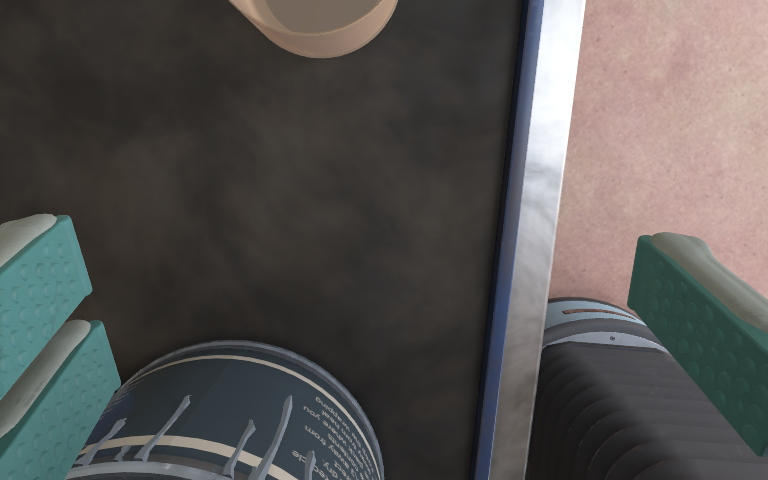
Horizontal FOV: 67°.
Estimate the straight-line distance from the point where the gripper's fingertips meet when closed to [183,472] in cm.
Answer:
10.3

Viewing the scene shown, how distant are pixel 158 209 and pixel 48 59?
3.65 inches

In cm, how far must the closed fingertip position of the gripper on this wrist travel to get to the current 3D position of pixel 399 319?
18.9

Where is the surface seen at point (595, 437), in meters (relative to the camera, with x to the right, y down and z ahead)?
(0.279, 0.261, 0.770)

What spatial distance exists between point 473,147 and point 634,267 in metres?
0.184

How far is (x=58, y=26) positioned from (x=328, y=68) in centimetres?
13.8

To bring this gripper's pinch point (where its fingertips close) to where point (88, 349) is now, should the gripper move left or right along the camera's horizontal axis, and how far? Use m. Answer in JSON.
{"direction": "left", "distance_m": 0.060}

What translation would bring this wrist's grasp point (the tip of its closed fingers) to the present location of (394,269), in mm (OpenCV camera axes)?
(9, 5, 182)

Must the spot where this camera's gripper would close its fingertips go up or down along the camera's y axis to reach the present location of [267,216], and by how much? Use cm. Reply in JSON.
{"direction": "up", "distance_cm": 2.3}

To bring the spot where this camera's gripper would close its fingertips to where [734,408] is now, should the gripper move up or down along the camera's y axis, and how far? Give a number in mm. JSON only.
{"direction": "down", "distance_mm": 18}

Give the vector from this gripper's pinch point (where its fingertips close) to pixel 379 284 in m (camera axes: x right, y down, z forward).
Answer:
(0.001, 0.014, 0.183)

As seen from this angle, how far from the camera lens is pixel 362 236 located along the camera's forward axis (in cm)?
31.2

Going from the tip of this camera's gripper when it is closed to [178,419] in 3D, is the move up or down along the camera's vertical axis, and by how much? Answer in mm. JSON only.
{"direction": "down", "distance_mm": 58}

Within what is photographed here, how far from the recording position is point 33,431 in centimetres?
10.5

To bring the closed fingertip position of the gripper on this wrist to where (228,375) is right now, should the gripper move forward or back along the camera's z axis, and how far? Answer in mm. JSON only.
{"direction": "forward", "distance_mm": 138}

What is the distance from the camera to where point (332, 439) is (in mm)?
260

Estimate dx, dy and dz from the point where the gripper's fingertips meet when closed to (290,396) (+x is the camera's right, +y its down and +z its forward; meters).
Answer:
(-0.039, 0.061, 0.136)

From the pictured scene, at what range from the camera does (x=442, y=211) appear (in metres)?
0.311

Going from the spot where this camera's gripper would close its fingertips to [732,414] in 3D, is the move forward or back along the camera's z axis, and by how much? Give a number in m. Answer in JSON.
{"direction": "back", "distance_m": 0.031}

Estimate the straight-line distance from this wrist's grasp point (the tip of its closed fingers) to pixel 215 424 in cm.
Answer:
12.4
